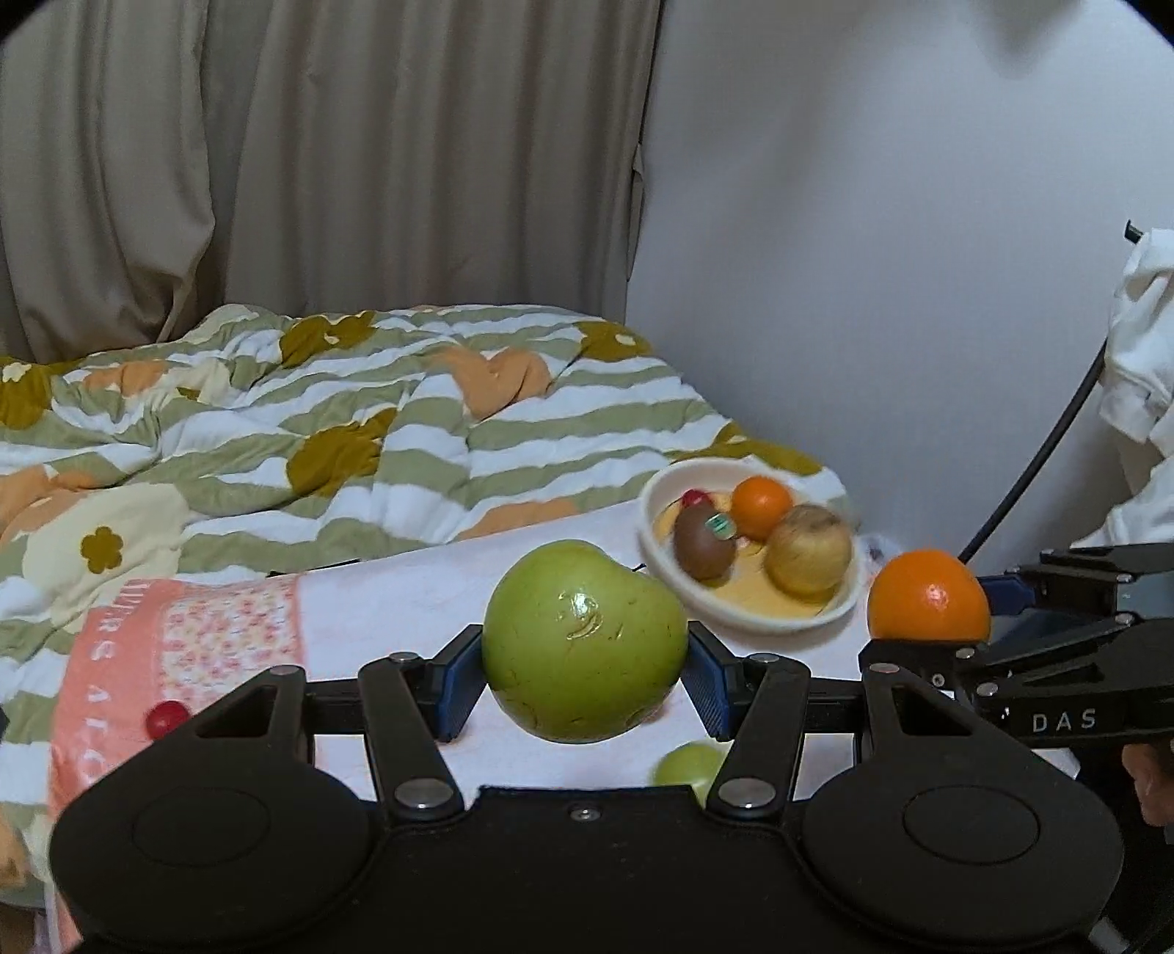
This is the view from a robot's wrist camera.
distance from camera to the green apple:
4.8 inches.
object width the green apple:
2.0 inches.
